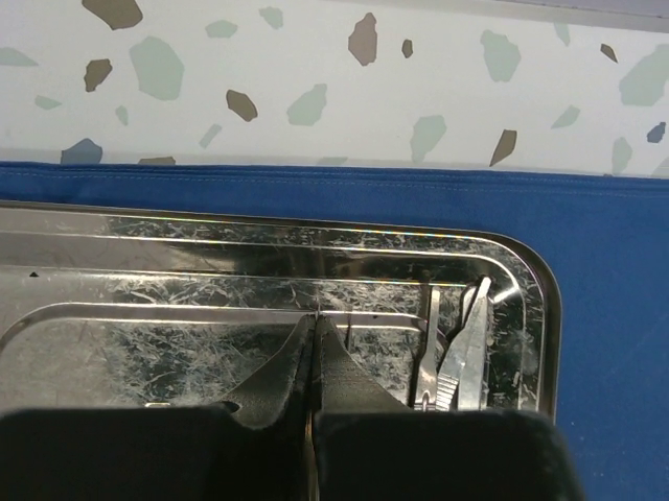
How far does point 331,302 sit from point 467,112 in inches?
3.80

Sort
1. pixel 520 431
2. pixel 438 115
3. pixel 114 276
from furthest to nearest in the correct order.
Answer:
pixel 438 115 > pixel 114 276 > pixel 520 431

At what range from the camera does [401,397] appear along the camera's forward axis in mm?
160

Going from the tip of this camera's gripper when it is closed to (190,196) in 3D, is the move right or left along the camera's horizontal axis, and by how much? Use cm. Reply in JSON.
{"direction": "left", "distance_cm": 4.5}

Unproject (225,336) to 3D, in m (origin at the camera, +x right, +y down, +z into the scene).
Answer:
(-0.043, 0.030, 0.150)

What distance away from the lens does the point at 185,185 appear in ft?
0.470

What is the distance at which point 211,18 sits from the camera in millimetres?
153

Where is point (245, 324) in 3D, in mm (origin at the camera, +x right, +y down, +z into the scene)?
(-36, 26, 151)

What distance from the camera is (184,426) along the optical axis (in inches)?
1.29

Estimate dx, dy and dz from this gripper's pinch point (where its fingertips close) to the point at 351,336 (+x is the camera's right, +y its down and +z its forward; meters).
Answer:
(0.012, 0.007, 0.009)

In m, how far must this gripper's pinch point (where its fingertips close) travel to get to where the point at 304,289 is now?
0.013

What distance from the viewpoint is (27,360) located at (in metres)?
0.142

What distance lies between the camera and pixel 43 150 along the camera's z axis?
14.5 cm

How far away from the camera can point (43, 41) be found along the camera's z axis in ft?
0.474

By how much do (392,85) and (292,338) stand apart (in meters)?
0.109

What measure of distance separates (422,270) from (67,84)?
14.8cm

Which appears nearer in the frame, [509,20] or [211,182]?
[211,182]

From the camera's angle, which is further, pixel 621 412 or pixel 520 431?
pixel 621 412

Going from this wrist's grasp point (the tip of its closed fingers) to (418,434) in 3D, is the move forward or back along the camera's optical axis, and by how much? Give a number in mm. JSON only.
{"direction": "back", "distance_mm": 116}

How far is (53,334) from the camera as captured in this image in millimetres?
142

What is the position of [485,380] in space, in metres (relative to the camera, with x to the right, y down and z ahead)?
(0.059, 0.052, 0.165)

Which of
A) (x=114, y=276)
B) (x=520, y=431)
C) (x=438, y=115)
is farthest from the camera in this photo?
(x=438, y=115)

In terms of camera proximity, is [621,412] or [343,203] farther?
[621,412]

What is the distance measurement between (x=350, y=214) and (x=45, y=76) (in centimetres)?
12.1

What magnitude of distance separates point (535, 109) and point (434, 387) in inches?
4.92

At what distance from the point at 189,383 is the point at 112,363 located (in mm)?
28

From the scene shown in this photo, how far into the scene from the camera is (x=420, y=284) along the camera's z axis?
0.526ft
